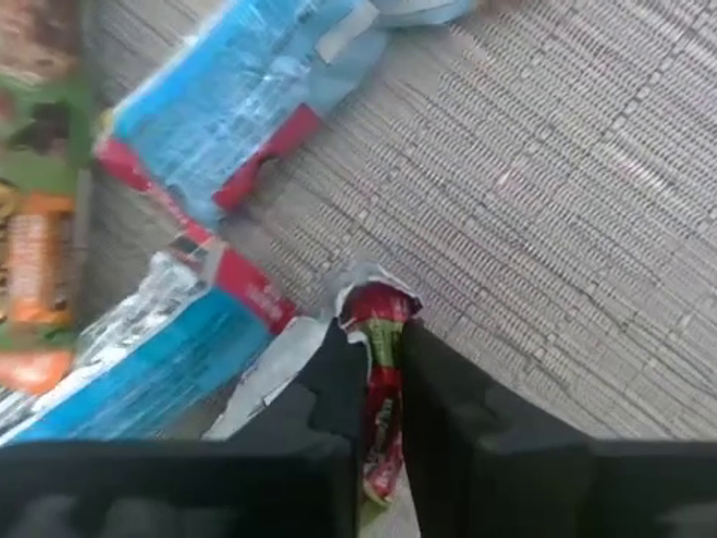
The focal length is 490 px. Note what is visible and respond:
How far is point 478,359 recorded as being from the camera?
120mm

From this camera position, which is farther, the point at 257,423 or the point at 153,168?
the point at 153,168

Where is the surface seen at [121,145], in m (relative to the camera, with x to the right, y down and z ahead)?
(-0.056, -0.029, 0.110)

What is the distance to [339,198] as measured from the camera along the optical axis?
12.1cm

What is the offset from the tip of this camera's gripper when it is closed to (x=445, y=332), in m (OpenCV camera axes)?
(0.017, -0.002, 0.011)

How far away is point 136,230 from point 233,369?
0.157 ft

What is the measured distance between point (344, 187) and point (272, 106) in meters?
0.027

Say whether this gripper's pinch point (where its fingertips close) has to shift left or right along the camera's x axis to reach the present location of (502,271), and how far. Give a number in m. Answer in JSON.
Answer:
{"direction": "right", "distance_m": 0.031}

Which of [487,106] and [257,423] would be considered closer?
[257,423]

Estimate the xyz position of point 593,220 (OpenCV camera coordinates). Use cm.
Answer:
(5.5, -1.1, 11.7)

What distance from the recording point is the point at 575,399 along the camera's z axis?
118 millimetres

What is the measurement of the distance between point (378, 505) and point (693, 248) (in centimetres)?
9.2

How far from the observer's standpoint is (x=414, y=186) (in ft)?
0.393

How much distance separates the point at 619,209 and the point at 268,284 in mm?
84

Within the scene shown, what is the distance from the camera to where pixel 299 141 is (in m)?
0.113

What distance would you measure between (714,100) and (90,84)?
0.478 ft

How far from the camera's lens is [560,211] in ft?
0.386

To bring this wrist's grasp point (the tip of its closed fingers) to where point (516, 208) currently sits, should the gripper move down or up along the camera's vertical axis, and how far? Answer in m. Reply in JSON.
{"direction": "up", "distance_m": 0.032}

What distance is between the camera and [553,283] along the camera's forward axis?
0.118 m

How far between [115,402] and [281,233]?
5.5 cm

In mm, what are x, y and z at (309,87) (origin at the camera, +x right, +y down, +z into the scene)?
(-11, -40, 106)

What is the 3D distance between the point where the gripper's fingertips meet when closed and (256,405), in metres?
0.033

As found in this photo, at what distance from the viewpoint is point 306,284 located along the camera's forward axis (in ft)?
0.401

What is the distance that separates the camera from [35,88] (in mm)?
101
